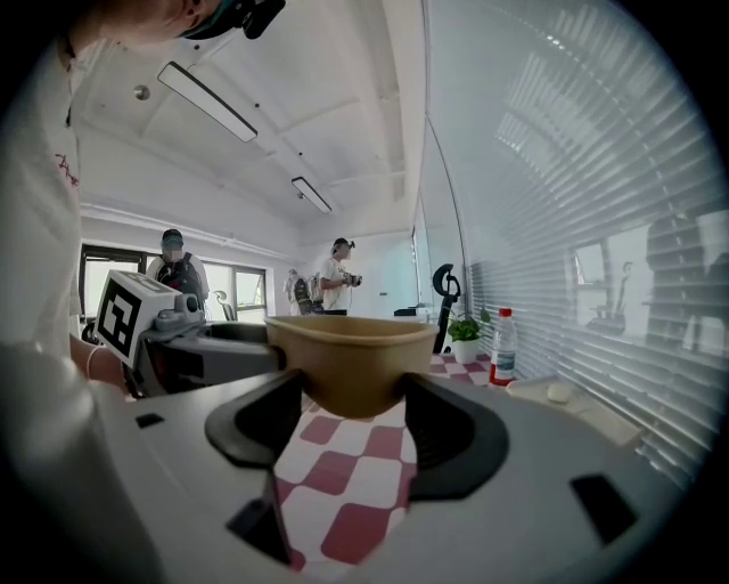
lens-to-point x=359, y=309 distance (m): 4.20
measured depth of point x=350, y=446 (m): 0.26
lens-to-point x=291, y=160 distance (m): 2.29
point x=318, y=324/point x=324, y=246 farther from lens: point x=324, y=246
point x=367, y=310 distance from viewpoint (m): 4.15
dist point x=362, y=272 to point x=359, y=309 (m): 0.93
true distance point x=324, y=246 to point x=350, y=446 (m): 4.55
